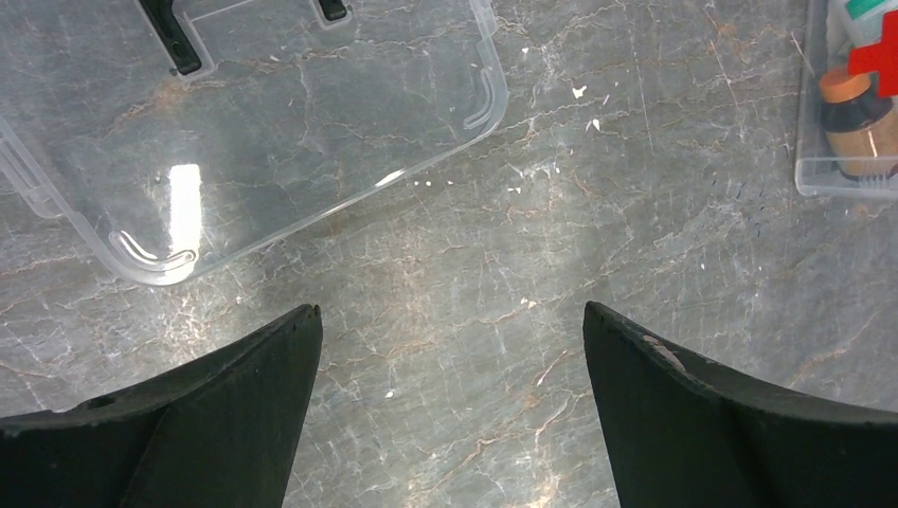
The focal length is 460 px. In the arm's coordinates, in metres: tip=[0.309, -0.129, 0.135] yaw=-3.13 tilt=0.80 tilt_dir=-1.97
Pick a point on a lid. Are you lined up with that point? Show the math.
Lid: at (843, 87)
Going straight down, the gripper lands at: (370, 254)
Gap right in the picture ≈ 0.383 m
Gap up in the picture ≈ 0.114 m
Picture right, in the arm's axes = (cos(yaw), sin(yaw)) = (cos(-3.13), sin(-3.13)) = (-1.000, -0.012)
Picture up, in the arm's axes = (-sin(yaw), cos(yaw)) = (0.012, -1.000)
Move = gap right × picture right + gap up × picture up = 0.383 × (-1.000, -0.012) + 0.114 × (0.012, -1.000) = (-0.382, -0.119) m
Target = tip + move = (0.309, -0.129) + (-0.382, -0.119) = (-0.073, -0.248) m
Length of the move = √((-0.382)² + (-0.119)²) = 0.400 m
Lined up (within 0.02 m)? 0.400 ≥ 0.02, so no
